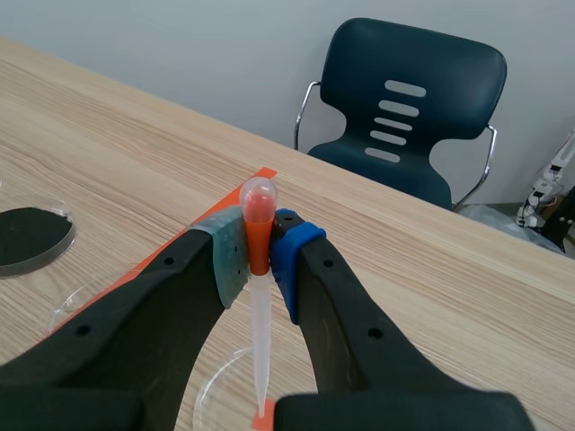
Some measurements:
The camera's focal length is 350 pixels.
Estimate depth: the pipette at <261, 333>. In cm, please. No need to be exact.
Answer:
about 13 cm
In this picture, how far from the camera is the point at <504, 21> (cm)? No need to be exact.
Answer:
about 103 cm
Report the depth difference of the point at <255, 115> with respect to the point at <207, 378>. In cm, please. No need to be exact.
Answer:
about 88 cm
Okay, the point at <138, 91> versus the point at <519, 312>: which one's closer to the camera?
Answer:
the point at <519, 312>
